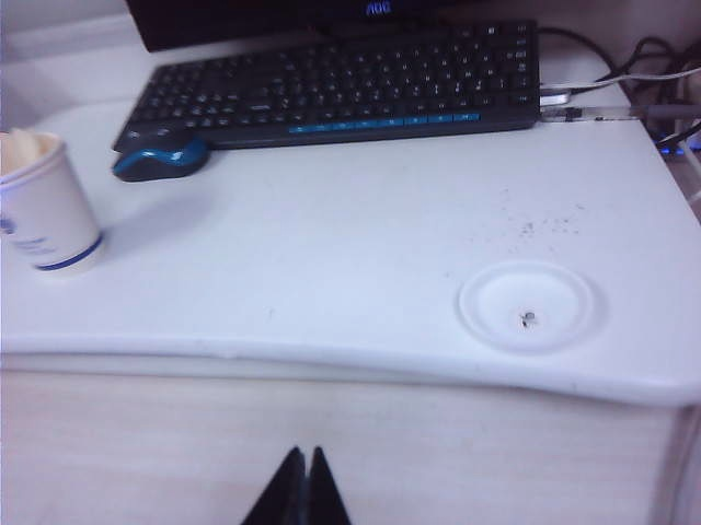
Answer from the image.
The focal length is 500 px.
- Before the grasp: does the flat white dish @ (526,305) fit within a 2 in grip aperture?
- No.
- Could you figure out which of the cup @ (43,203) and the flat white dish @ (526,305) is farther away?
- The cup.
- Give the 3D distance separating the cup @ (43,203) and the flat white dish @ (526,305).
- 32.0 cm.
